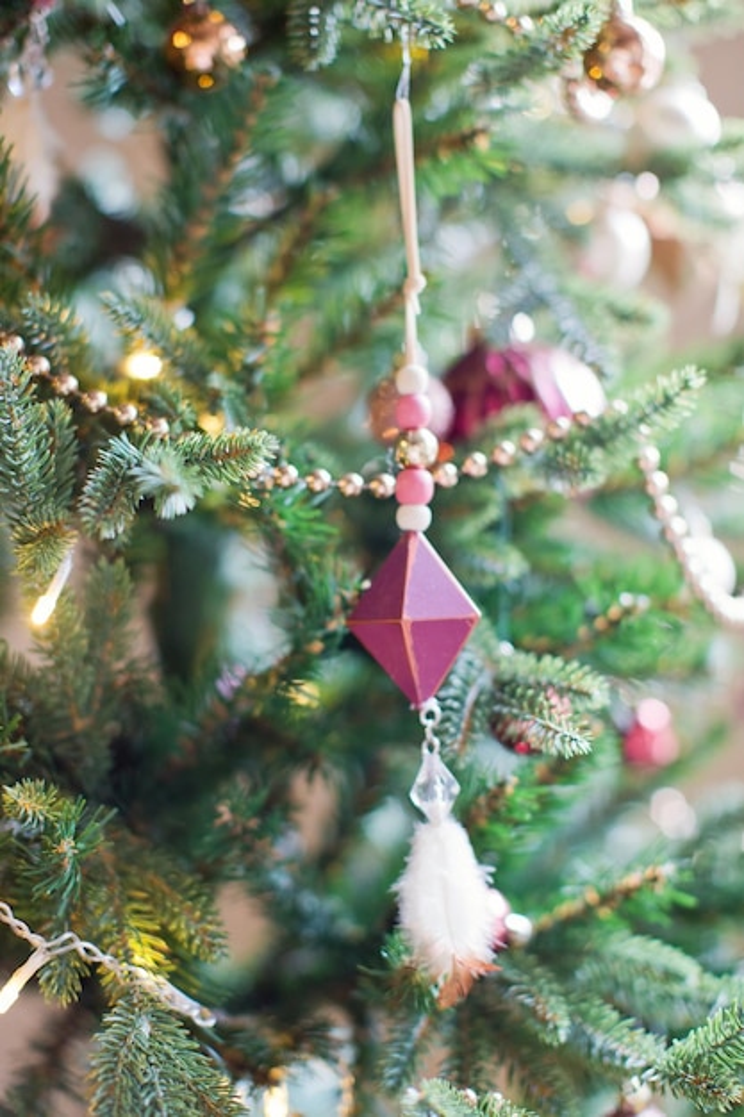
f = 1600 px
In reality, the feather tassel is 1.4 inches wide.
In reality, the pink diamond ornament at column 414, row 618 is 1.8 inches wide.
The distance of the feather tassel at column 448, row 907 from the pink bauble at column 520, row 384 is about 9.0 inches.
